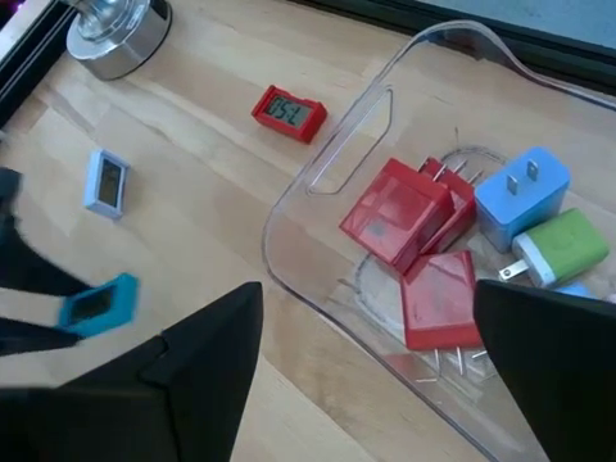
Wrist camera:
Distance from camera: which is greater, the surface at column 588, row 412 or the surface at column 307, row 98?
the surface at column 307, row 98
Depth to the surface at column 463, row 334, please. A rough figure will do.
229 mm
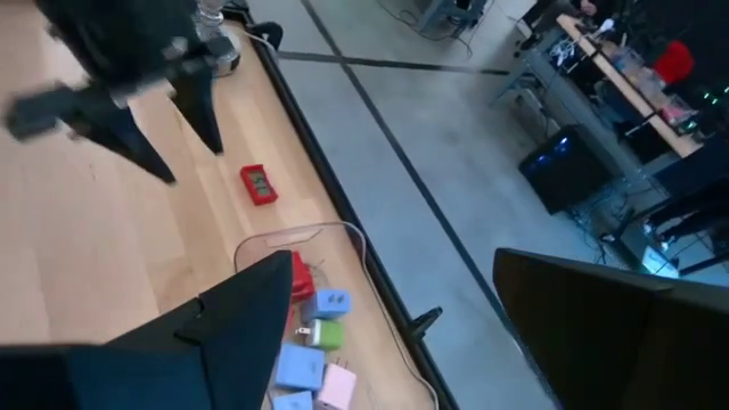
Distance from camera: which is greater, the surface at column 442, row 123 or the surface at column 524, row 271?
the surface at column 442, row 123
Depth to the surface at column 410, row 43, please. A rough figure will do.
3065 mm
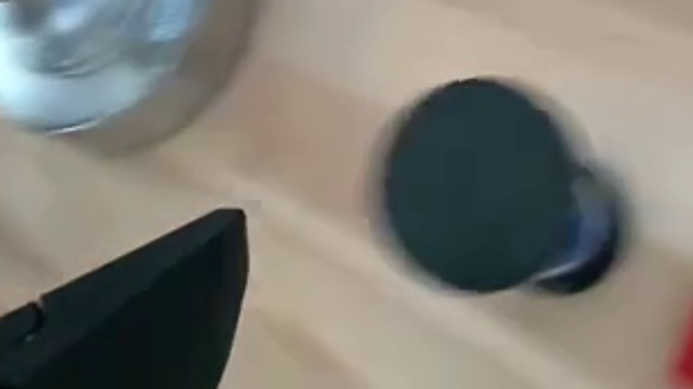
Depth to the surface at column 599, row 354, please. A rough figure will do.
229 mm
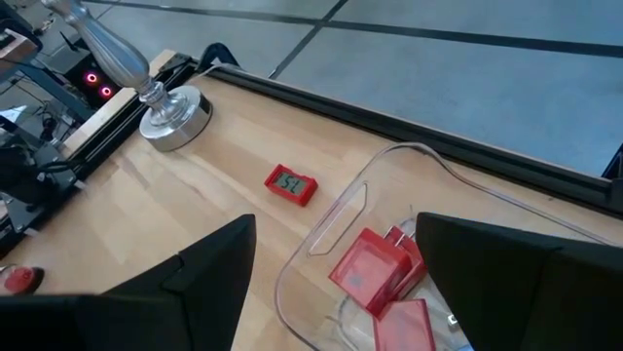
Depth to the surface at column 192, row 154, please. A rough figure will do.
517 mm
